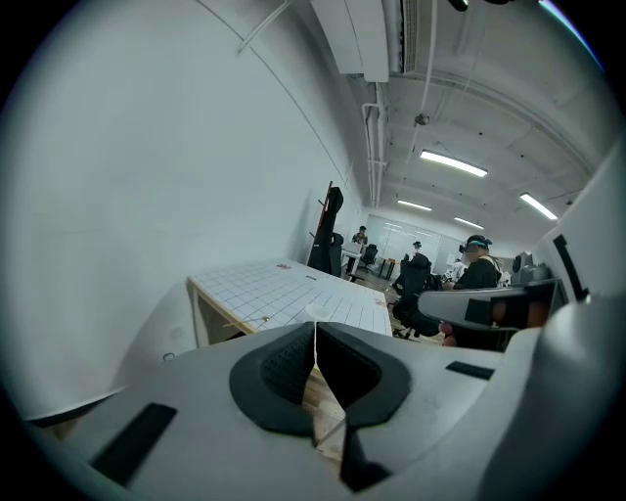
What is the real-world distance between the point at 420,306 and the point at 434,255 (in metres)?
5.849

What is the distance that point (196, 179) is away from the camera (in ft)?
1.845

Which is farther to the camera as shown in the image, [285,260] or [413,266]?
[413,266]

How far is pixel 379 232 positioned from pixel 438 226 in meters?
2.202

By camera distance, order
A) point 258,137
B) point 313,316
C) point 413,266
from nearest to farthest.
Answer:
point 313,316 < point 258,137 < point 413,266

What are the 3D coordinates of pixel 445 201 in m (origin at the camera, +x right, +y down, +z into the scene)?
(4.598, -1.719, 4.081)

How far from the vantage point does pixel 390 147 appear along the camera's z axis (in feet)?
10.223

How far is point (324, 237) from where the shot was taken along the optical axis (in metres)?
1.620

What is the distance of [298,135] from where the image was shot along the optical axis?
1127mm

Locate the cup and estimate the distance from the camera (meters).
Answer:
(320, 312), 0.541 meters

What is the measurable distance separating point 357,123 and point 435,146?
1.782m

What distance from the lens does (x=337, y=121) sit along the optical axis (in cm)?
169.2

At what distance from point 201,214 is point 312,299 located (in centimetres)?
75.1

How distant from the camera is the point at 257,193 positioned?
3.143 ft

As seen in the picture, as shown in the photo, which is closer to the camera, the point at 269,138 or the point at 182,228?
the point at 182,228

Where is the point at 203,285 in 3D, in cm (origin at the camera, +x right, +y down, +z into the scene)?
(-53.1, 17.0, 59.7)

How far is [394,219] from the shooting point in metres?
4.808

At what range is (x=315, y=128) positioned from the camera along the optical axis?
130.2 cm
